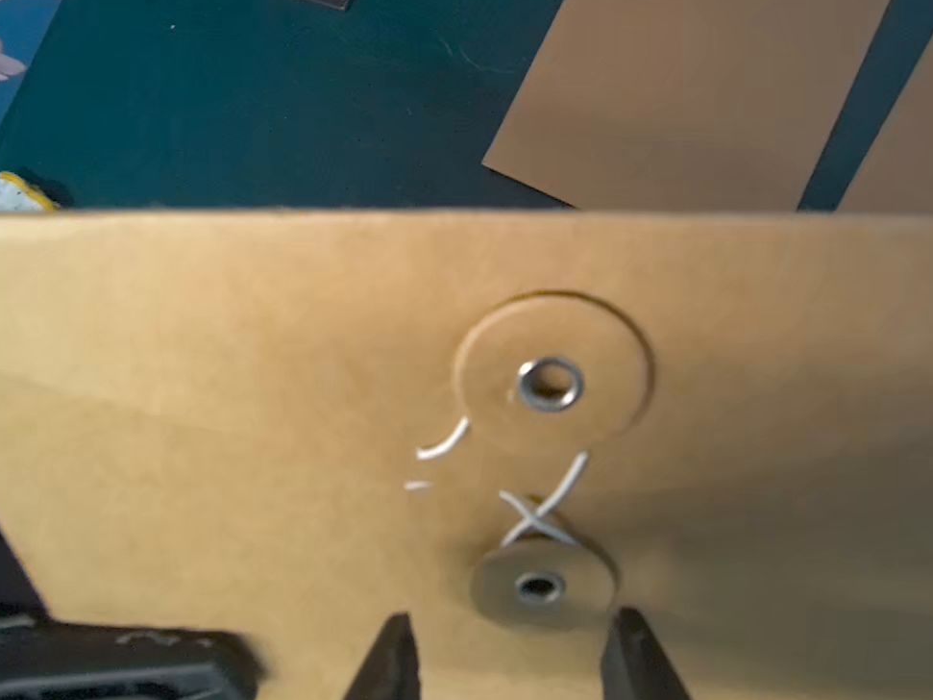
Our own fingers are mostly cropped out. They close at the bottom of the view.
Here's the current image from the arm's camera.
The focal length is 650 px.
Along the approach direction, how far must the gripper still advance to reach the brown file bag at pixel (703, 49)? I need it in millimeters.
Roughly 324 millimeters
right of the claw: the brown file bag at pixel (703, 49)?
Yes
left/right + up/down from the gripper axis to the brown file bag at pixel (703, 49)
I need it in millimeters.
Right 112 millimeters, up 37 millimeters
